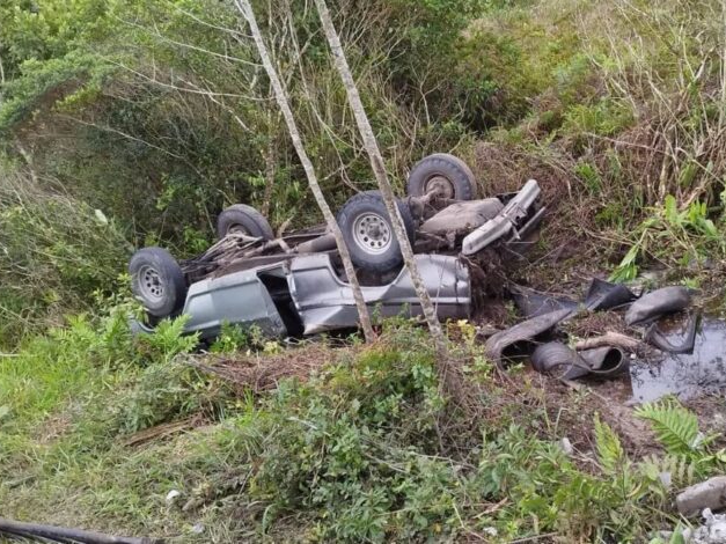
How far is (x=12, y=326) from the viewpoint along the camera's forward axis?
6987mm

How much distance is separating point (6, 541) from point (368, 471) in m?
2.08

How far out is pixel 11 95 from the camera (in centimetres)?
804

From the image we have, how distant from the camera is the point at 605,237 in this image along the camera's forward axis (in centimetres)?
589

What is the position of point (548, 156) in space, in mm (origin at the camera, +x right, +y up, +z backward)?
(1759, 1094, -6556)

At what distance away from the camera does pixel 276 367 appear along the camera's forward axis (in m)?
4.62

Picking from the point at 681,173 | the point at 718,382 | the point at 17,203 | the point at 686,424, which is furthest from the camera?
the point at 17,203

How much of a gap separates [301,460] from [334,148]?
4617 millimetres

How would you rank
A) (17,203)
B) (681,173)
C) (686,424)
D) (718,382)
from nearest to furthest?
(686,424)
(718,382)
(681,173)
(17,203)

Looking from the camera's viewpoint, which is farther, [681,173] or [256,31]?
[681,173]

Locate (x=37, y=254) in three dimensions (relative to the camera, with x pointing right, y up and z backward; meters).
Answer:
(-3.15, 0.17, -6.95)

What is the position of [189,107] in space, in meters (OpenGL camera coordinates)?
(-1.86, 1.77, -7.60)

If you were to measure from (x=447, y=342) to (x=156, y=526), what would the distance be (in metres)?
1.84

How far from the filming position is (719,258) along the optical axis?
5193 mm

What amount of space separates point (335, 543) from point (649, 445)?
1663 millimetres

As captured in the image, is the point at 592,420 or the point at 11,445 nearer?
the point at 592,420

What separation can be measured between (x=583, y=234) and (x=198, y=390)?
11.5ft

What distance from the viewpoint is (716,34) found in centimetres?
592

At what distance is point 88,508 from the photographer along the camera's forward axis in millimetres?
3963

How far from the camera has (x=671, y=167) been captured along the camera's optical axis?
5.87 metres

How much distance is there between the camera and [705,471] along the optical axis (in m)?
3.05

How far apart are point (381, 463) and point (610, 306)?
245 centimetres
